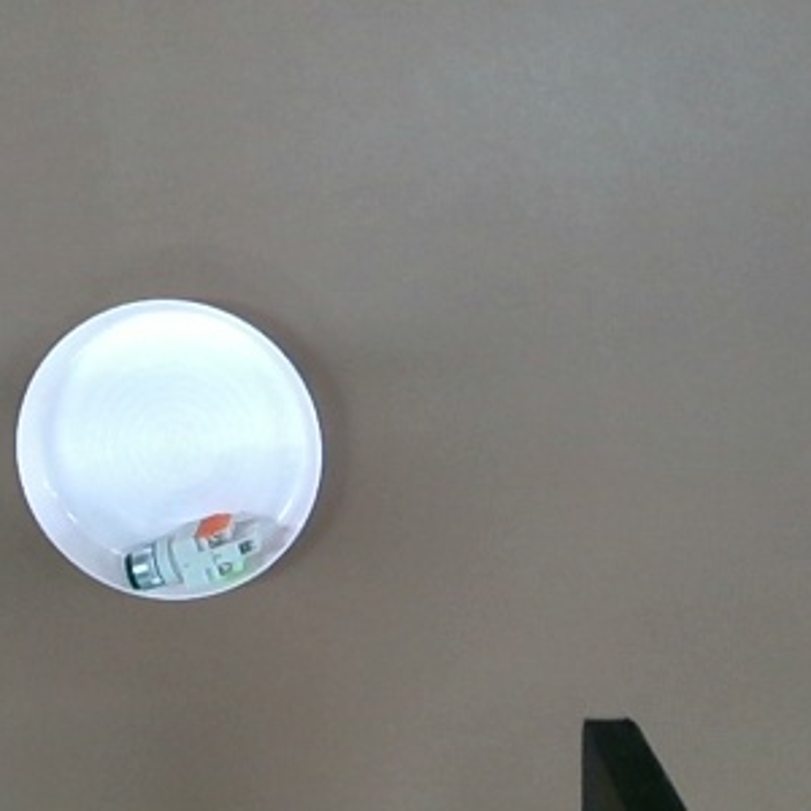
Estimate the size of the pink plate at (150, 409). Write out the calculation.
True size ≈ 18.4 cm
Edges: (17, 451), (323, 451)
Size in the image = 323 - 17 = 306 px
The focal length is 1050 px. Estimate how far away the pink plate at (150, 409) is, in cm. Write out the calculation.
Depth = focal length × true size / size in the image = 1050 × 18.4 / 306 = 63.1 cm
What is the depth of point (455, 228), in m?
0.62
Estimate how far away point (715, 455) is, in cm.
63.4
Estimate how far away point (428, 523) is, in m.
0.65
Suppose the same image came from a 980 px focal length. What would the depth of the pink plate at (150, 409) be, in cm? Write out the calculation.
Depth = focal length × true size / size in the image = 980 × 18.4 / 306 = 58.9 cm
